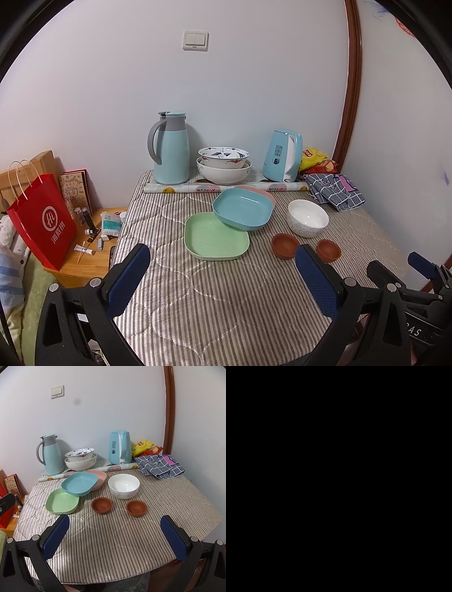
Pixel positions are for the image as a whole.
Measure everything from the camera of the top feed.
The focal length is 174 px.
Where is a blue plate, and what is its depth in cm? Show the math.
Position in the image: (242, 209)
Endpoints: (214, 200), (271, 215)
Apparent size = √((271 - 214)² + (215 - 200)²) = 59 px
Actual size ≈ 14.8 cm
Distance from the camera = focal length · actual size / apparent size = 174 · 14.8 / 59 = 43.6 cm
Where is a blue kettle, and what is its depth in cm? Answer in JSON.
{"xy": [282, 159], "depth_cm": 61.3}
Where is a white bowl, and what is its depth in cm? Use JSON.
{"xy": [307, 218], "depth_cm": 46.3}
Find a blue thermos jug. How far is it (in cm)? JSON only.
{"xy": [170, 149], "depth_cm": 51.5}
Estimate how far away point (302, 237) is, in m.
0.43
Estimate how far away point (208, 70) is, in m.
0.51
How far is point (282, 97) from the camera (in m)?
0.62
